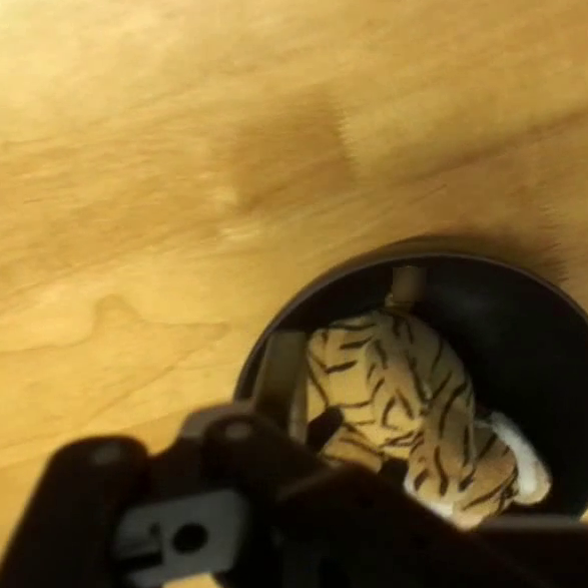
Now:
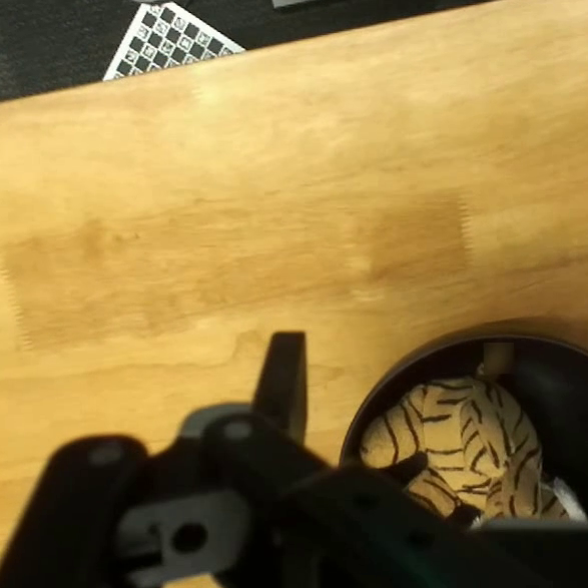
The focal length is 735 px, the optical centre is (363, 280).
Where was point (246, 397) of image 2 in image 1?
[120, 373]
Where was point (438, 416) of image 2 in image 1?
[343, 364]
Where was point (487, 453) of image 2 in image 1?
[396, 404]
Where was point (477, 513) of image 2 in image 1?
[405, 468]
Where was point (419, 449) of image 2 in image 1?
[329, 405]
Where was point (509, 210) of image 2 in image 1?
[392, 103]
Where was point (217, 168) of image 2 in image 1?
[20, 100]
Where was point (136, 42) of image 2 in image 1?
out of view
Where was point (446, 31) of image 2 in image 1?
out of view
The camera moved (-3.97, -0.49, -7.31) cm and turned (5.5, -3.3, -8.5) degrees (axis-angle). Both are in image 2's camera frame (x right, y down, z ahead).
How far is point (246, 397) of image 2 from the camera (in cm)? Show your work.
Same point in image 1: (120, 373)
Lens distortion: small
Without the rotation = (120, 373) rotated by (-5.5, 3.3, 8.5) degrees = (147, 409)
Disparity in x = 147 − 246 = -99 px
Pixels from centre = 147 − 363 = -216 px
Depth = (focal length × move right − pixels from centre × move ahead) ÷ disparity = (735 × (-3.97) − (-216) × (-7.31)) ÷ (-99) = (-2917.95 − 1578.96) ÷ (-99) = -4496.91 ÷ (-99) = 45.4 cm
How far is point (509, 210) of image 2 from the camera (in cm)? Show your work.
Same point in image 1: (392, 103)
Lens distortion: small
Without the rotation = (392, 103) rotated by (-5.5, 3.3, 8.5) degrees = (454, 184)
Disparity in x = 454 − 509 = -55 px
Pixels from centre = 454 − 363 = 91 px
Depth = (focal length × move right − pixels from centre × move ahead) ÷ disparity = (735 × (-3.97) − 91 × (-7.31)) ÷ (-55) = (-2917.95 − (-665.21)) ÷ (-55) = -2252.74 ÷ (-55) = 41.0 cm
